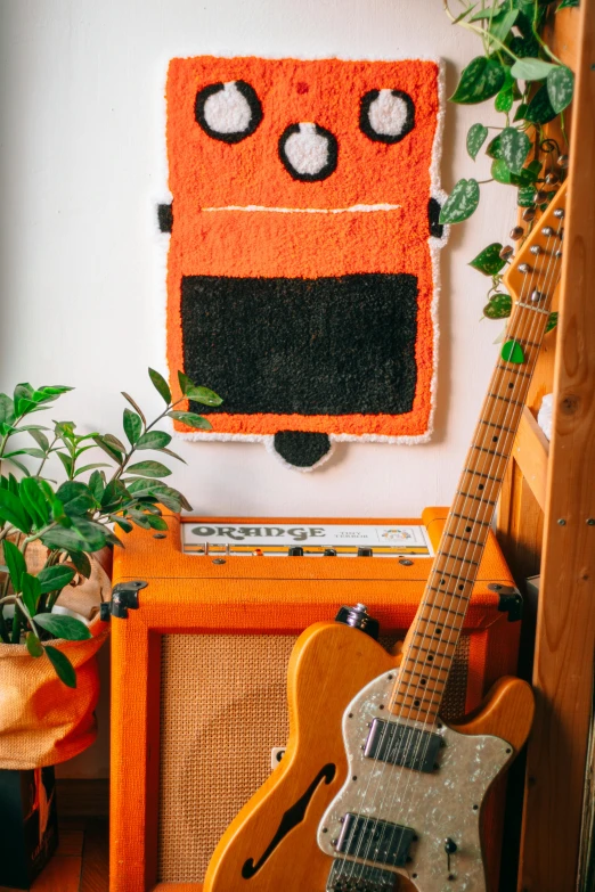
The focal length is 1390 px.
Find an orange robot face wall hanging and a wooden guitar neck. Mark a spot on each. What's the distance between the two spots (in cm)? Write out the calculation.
Orange robot face wall hanging: pixel (306, 247), depth ≈ 186.8 cm
Wooden guitar neck: pixel (481, 473), depth ≈ 159.2 cm
Difference across the image ≈ 35.8 cm
Depth difference = 186.8 − 159.2 = 27.6 cm
Total distance = √(difference across the image² + depth difference²) = √(35.8² + 27.6²) = 45.2 cm
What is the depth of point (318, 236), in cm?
186.6
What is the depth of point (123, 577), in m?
1.68
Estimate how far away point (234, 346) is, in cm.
189.6
